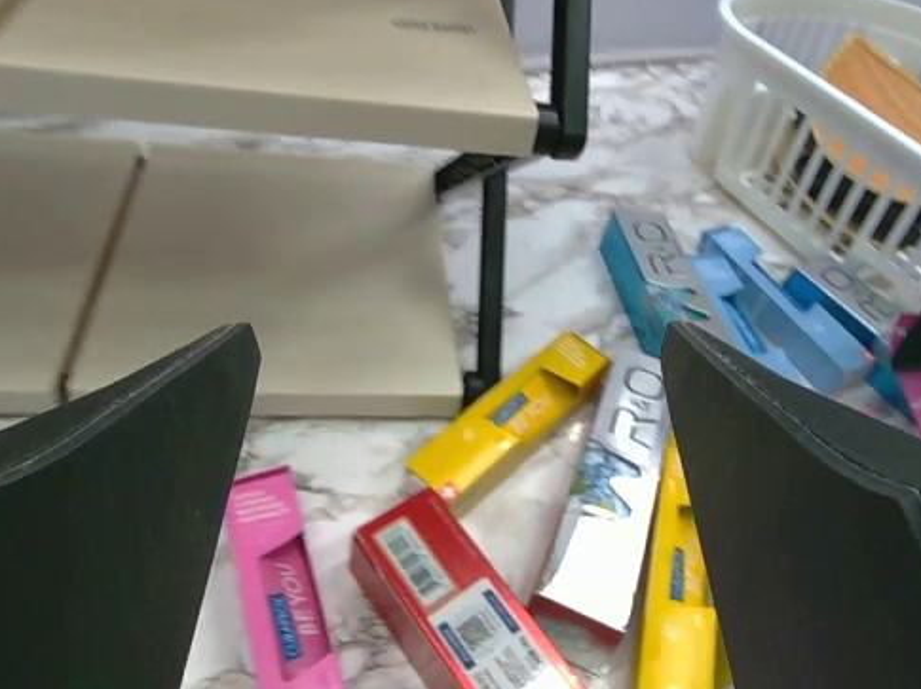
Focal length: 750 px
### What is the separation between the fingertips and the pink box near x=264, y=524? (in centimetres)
27.9 cm

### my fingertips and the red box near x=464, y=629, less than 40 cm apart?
Yep

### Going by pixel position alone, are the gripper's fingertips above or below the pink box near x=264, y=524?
Above

